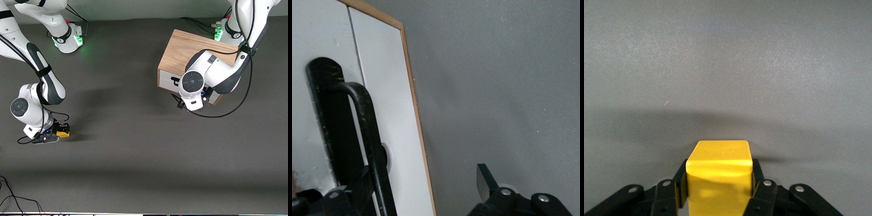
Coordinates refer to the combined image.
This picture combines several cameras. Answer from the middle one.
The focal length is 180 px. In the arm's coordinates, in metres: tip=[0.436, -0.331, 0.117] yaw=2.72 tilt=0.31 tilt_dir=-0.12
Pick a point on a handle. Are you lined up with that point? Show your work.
Handle: pixel (366, 121)
Where the gripper would land: (454, 134)
Gap right in the picture ≈ -0.031 m
Gap up in the picture ≈ 0.061 m
Picture right, in the arm's axes = (cos(yaw), sin(yaw)) = (cos(2.72), sin(2.72)) = (-0.912, 0.409)
Picture up, in the arm's axes = (-sin(yaw), cos(yaw)) = (-0.409, -0.912)
Move = gap right * picture right + gap up * picture up = -0.031 * (-0.912, 0.409) + 0.061 * (-0.409, -0.912) = (0.003, -0.068) m
New position = tip + move = (0.436, -0.331) + (0.003, -0.068) = (0.439, -0.399) m
Length of the move = sqrt(0.003^2 + (-0.068)^2) = 0.068 m
Lined up (within 0.02 m)? 0.068 >= 0.02, so no
